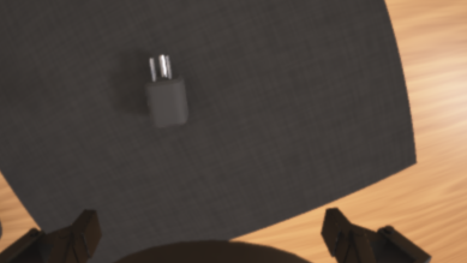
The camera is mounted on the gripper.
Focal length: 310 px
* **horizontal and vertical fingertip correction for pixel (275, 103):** 5.7 centimetres right, then 1.9 centimetres up
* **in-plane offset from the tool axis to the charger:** 3.4 centimetres left, then 3.2 centimetres up
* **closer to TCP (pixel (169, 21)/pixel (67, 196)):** pixel (169, 21)
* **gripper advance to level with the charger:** 11.7 centimetres
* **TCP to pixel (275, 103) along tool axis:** 14.7 centimetres
